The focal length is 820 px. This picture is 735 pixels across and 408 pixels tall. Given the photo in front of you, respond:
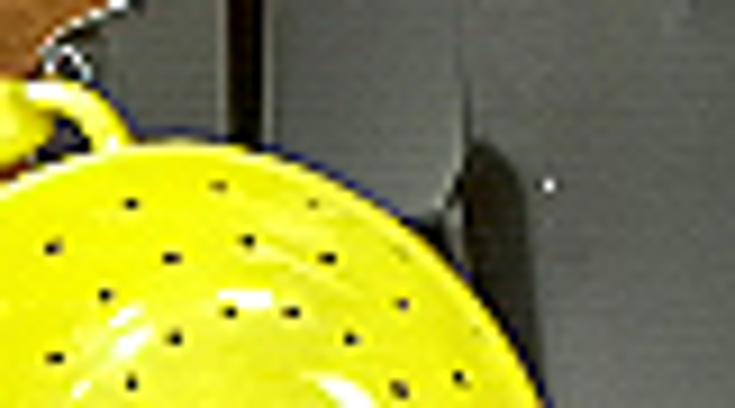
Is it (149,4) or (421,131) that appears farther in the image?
(149,4)

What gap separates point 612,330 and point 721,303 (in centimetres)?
5.8

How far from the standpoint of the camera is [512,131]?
48.6cm

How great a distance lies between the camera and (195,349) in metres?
0.15

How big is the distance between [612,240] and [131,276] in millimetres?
348

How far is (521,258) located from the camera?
468 millimetres

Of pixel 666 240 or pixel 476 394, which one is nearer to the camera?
pixel 476 394

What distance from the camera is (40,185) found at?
0.13m

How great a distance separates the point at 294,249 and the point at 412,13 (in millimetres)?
463

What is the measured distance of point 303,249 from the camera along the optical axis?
0.14 m

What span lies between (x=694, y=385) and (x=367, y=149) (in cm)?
27.3

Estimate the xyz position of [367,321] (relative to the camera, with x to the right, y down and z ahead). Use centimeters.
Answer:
(0.0, 2.1, 14.5)

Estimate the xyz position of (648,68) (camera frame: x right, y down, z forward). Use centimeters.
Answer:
(15.8, -7.7, 44.9)

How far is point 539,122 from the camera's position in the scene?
47.8cm

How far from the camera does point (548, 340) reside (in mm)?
455

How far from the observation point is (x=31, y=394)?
146 millimetres

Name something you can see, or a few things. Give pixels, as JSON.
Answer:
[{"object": "yellow perforated bowl", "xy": [167, 385]}]

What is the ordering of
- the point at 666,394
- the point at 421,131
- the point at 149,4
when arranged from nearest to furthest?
the point at 666,394
the point at 421,131
the point at 149,4
